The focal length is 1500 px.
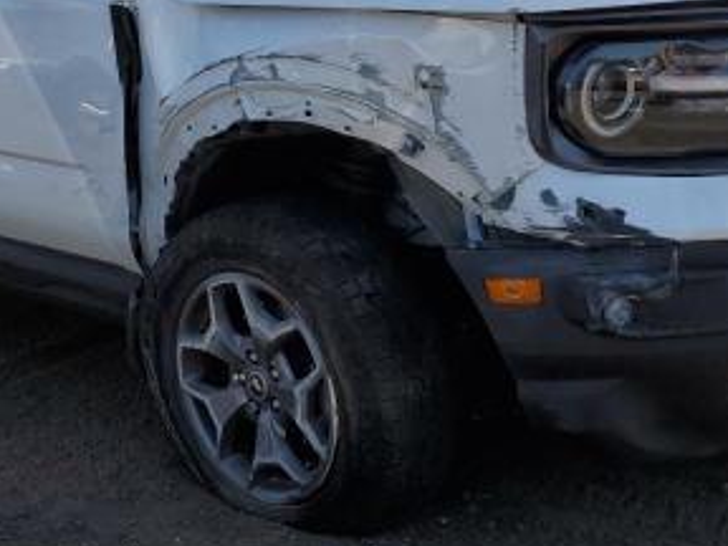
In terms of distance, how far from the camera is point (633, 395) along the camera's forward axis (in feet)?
9.61

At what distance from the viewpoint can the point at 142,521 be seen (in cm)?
367

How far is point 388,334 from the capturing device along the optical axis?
10.4 feet

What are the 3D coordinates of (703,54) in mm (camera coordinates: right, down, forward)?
(637, -410, 2809)

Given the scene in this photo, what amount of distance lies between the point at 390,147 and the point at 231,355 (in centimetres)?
71

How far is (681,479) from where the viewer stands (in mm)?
3626

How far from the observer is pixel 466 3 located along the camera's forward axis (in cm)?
290

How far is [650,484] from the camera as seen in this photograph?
11.9 feet

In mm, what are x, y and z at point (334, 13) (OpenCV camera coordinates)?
(-62, -553, 3170)

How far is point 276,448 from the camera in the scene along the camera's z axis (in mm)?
3502

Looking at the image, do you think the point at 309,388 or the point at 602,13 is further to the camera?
the point at 309,388

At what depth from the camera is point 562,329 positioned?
2.89 meters

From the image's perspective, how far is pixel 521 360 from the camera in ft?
9.75

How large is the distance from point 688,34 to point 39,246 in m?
2.10

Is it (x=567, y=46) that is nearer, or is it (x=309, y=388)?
(x=567, y=46)

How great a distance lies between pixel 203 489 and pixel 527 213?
1300mm

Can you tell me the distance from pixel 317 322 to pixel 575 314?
2.02 ft

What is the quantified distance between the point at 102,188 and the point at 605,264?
154 centimetres

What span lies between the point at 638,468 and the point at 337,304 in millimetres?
947

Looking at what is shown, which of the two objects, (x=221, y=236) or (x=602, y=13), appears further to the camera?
(x=221, y=236)

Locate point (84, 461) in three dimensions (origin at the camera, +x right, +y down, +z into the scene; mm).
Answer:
(-761, 511, 4099)
